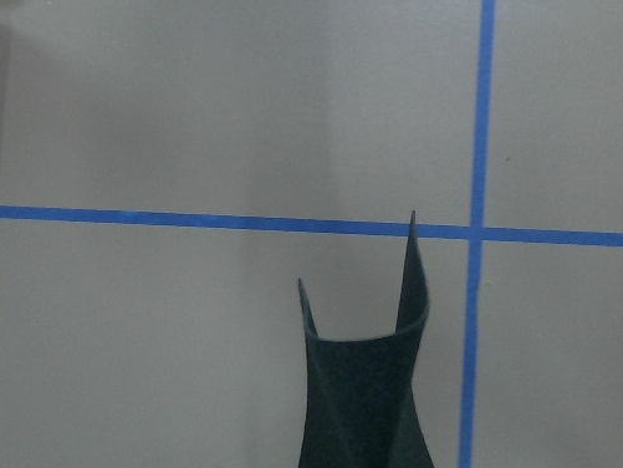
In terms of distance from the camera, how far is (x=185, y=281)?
44.8 cm

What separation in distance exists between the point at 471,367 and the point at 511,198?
13.0cm

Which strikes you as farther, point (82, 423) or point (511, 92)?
point (82, 423)

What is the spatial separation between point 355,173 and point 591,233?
0.585 ft

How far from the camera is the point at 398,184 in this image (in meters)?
0.428

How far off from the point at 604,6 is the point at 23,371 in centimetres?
52.4

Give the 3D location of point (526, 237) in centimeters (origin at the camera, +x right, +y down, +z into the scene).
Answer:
(15.9, 0.2, 42.2)

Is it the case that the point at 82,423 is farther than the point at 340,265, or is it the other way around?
the point at 82,423

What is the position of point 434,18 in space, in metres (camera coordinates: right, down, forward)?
(0.091, -0.159, 0.416)

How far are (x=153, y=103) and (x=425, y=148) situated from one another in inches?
8.28

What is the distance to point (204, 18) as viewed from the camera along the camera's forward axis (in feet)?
1.414

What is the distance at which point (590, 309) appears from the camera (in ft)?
1.386

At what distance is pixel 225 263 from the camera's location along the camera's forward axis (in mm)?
444

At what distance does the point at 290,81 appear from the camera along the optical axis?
1.408 feet

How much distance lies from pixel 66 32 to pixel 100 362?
0.259 metres

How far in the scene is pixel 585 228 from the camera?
1.369ft

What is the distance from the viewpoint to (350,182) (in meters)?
0.431

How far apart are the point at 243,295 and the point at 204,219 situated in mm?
66

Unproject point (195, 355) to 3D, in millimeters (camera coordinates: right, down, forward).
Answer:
(-90, 94, 452)

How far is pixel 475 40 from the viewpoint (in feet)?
1.361

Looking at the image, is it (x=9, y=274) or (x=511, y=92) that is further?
(x=9, y=274)
